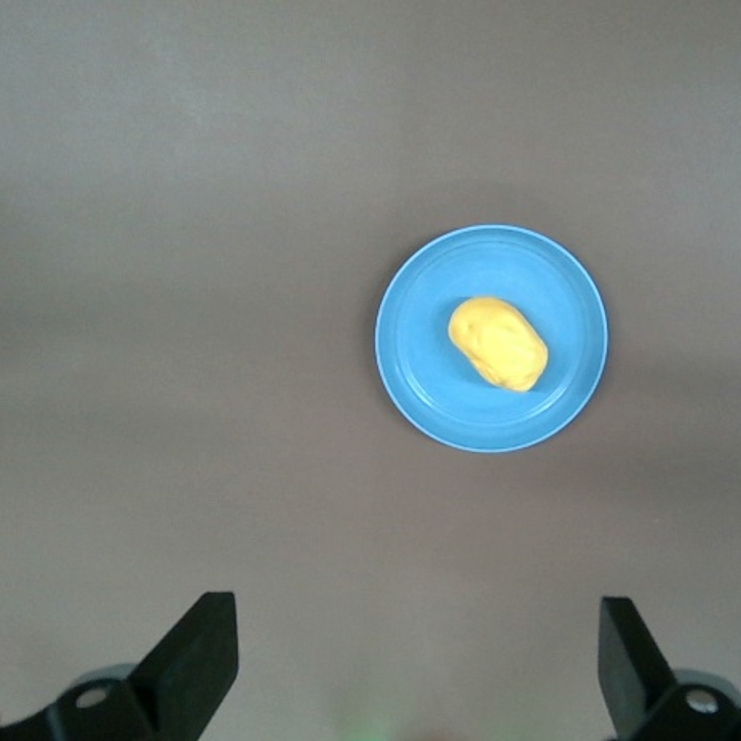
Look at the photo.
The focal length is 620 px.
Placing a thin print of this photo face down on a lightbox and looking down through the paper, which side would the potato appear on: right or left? Left
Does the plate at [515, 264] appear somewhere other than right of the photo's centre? No
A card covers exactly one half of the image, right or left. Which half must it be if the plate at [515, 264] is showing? Left
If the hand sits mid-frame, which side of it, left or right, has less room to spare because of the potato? Right
